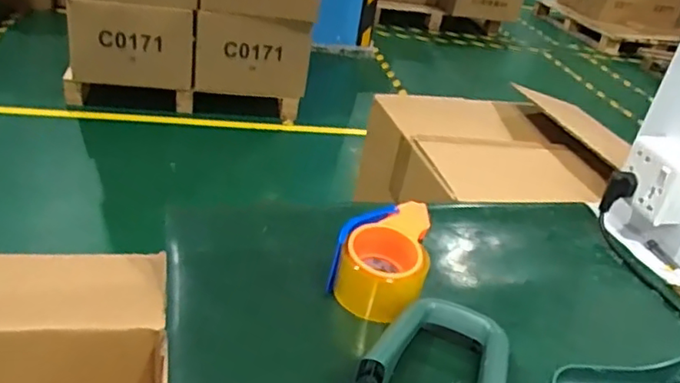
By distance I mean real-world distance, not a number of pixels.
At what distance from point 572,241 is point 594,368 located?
271 mm

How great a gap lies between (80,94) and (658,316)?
226.7 centimetres

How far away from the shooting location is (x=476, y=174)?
96.0cm

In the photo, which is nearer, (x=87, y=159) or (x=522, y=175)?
(x=522, y=175)

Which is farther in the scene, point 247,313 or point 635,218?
point 635,218

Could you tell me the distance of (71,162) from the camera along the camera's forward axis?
1.96 meters

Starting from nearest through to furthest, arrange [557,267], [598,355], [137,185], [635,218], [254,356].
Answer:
[254,356] < [598,355] < [557,267] < [635,218] < [137,185]

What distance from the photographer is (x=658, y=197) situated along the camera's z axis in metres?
0.76

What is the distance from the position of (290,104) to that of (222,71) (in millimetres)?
327

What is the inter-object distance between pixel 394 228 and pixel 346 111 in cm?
211.7

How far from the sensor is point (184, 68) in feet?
7.96

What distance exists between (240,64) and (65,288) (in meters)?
1.98

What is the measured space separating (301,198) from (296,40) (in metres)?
0.76

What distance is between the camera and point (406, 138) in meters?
1.04

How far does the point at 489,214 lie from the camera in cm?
83.9

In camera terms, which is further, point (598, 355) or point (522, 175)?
point (522, 175)

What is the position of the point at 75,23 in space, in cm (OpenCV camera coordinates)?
(-102.1, -64.8, 225.7)

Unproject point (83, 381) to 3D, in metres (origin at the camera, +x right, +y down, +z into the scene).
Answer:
(-0.262, 0.193, 0.587)

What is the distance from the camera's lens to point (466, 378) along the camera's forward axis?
0.58m

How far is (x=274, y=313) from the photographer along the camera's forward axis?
0.62 metres

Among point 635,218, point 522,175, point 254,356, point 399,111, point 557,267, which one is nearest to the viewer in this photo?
point 254,356

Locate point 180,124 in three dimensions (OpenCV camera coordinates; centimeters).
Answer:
(-65.1, -27.5, 239.6)

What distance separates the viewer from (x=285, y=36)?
248.0 cm
